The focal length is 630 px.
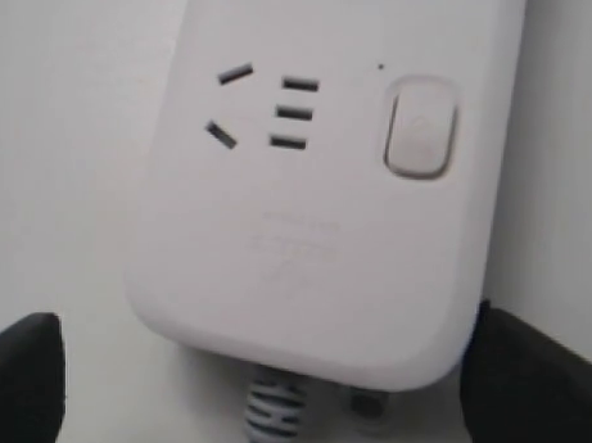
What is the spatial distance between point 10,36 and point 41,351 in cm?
11.5

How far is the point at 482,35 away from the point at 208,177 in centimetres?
5.6

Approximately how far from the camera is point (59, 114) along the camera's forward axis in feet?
0.56

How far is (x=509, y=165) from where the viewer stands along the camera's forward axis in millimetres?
152

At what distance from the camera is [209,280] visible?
0.11 meters

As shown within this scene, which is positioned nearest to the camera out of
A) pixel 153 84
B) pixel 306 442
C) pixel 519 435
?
pixel 519 435

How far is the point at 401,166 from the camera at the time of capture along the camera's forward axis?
0.11 m

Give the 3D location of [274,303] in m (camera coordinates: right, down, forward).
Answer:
(-0.004, 0.014, 0.110)

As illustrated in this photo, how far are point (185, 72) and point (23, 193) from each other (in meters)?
0.07

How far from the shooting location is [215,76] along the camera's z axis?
12.0 centimetres

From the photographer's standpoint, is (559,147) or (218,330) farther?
(559,147)

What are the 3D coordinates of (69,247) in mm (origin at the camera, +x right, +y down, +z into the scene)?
(-59, 7, 163)

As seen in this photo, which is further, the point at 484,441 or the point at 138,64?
the point at 138,64

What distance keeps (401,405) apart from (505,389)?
0.04m

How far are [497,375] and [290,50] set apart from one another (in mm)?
68

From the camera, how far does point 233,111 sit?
0.12 metres

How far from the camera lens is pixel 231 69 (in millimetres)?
120

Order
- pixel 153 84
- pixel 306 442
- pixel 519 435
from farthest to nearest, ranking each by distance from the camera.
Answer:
pixel 153 84, pixel 306 442, pixel 519 435

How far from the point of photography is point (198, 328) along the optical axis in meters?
0.11

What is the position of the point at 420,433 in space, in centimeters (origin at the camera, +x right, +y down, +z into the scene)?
(2.7, 4.6, 14.2)

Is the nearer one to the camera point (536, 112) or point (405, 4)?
point (405, 4)

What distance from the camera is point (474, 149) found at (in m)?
0.11

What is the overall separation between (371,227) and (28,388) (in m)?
0.06
